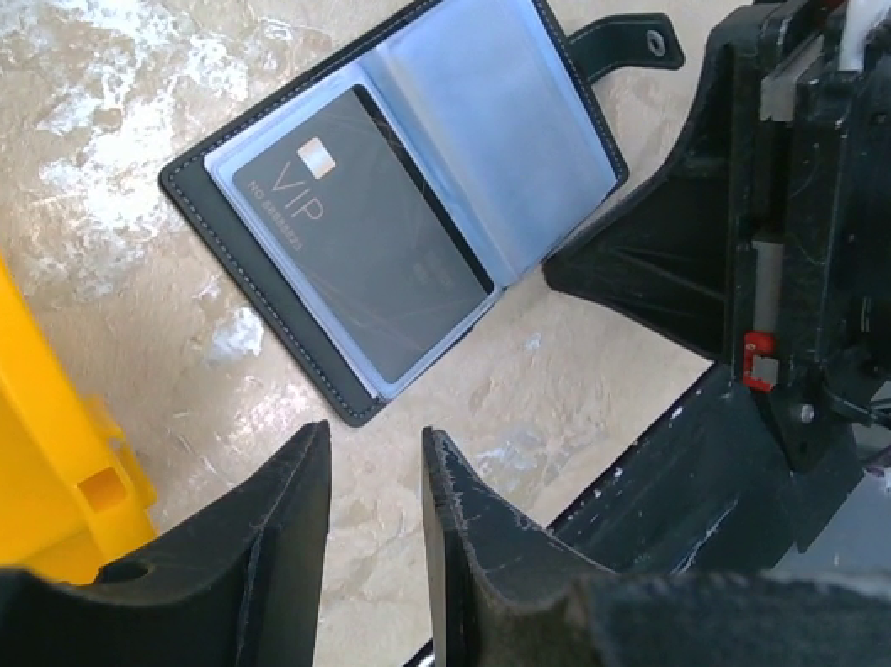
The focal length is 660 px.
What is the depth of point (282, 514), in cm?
9.3
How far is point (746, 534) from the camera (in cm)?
32.3
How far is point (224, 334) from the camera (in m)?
0.21
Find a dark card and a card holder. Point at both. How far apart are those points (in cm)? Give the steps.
Dark card: pixel (341, 192), depth ~ 20.8 cm
Card holder: pixel (374, 201), depth ~ 21.4 cm
Difference in the image plane ~ 1.1 cm
Depth difference = 21.4 - 20.8 = 0.6 cm
Distance = sqrt(difference in the image plane**2 + depth difference**2) = sqrt(1.1**2 + 0.6**2) = 1.3 cm
